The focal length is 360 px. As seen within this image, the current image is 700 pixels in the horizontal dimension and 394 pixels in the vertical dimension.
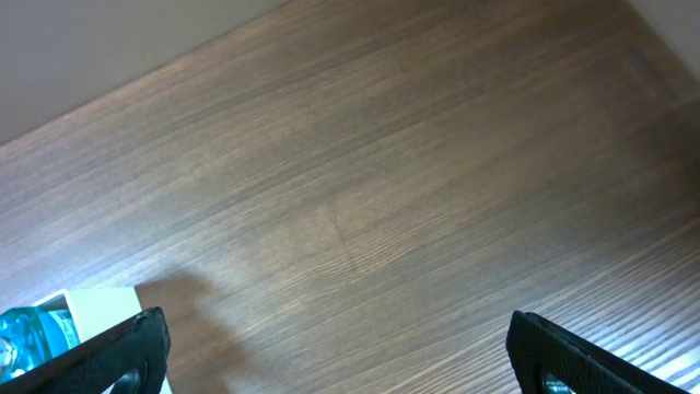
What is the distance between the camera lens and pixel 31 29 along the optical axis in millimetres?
376

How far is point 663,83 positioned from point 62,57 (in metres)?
0.744

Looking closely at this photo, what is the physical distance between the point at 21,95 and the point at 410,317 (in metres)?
0.546

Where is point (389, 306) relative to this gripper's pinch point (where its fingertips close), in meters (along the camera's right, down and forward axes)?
(0.050, 0.092, 0.312)

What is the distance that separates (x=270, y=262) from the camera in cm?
42.7

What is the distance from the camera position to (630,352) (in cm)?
38.1

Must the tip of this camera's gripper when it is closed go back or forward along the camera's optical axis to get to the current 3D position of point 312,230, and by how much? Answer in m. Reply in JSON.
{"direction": "forward", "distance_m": 0.338}

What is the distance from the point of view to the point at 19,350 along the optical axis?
28.5 centimetres

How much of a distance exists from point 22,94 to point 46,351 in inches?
13.00

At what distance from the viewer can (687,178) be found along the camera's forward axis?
1.376ft

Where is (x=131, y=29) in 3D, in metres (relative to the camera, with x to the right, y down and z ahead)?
(-0.263, -0.205, 0.431)

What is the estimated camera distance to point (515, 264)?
40.9 cm

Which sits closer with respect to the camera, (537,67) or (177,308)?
(177,308)

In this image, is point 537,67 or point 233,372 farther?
point 537,67

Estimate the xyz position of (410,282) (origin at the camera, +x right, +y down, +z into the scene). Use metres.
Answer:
(0.074, 0.101, 0.411)

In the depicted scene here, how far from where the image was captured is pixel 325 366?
39.6 cm

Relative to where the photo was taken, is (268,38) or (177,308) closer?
(177,308)

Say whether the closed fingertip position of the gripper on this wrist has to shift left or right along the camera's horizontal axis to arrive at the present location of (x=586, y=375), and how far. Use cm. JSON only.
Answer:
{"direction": "right", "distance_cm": 4.6}

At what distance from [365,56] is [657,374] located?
0.500m

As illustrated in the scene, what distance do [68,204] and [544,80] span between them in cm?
64.3

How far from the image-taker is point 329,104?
470 mm

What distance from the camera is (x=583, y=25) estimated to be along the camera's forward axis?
47.5 centimetres

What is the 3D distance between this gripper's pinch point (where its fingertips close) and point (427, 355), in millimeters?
342

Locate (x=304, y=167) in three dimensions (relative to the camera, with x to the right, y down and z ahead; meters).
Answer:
(-0.053, -0.035, 0.451)

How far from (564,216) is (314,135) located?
32.1cm
